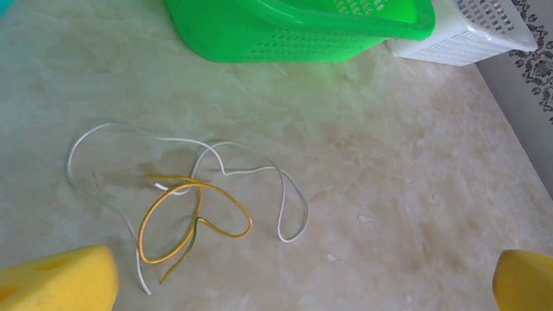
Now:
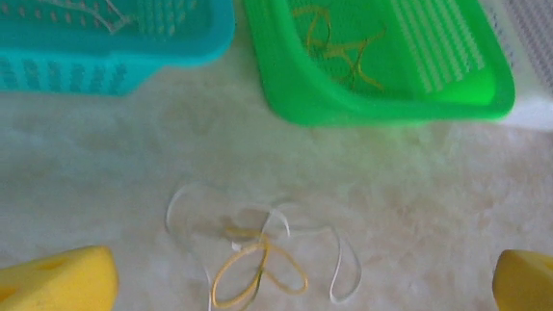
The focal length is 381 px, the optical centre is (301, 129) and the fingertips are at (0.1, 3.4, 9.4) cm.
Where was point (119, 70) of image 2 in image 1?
out of view
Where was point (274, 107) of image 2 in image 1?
[187, 41]
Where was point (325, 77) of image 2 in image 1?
out of view
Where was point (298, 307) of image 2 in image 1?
[244, 252]
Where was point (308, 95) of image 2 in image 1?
[228, 12]
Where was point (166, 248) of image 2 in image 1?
[72, 206]
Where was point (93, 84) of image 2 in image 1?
out of view
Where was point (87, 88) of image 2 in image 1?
out of view
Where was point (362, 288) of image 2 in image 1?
[311, 224]
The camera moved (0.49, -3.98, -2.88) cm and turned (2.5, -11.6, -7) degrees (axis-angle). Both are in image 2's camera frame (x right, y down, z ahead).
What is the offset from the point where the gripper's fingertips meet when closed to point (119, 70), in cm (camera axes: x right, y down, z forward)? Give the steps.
Same point in image 1: out of view, so can't triangulate
Estimated depth ≈ 20.9 cm
Right of the camera = (x - centre x) · depth / focal length = (119 - 301) · 20.9 / 381 = -10.0 cm
Down from the camera = (y - centre y) · depth / focal length = (70 - 129) · 20.9 / 381 = -3.2 cm
Offset = (right, down, depth) - fingertips = (-10.0, -3.2, 20.9) - (0.1, 3.4, 9.4) = (-10.1, -6.6, 11.5) cm
Between the fingers? no
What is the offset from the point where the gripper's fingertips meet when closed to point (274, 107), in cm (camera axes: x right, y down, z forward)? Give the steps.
Same point in image 1: (187, 41)
Lens distortion: small
Corrected for the turn = (187, 41) rotated by (-2.5, 11.6, 7) degrees = (278, 53)
Shift in y = 53 - 107 = -54 px
Pixels from centre = 53 - 129 = -76 px
Depth = (focal length · move down - pixels from centre · move ahead) / shift = (381 · (-3.98) - (-76) · (-2.88)) / (-54) = (-1516.38 - 218.88) / (-54) = -1735.26 / (-54) = 32.1 cm
Right of the camera = (x - centre x) · depth / focal length = (274 - 301) · 32.1 / 381 = -2.3 cm
Down from the camera = (y - centre y) · depth / focal length = (107 - 129) · 32.1 / 381 = -1.9 cm
Offset = (right, down, depth) - fingertips = (-2.3, -1.9, 32.1) - (0.1, 3.4, 9.4) = (-2.4, -5.3, 22.7) cm
Between the fingers? no
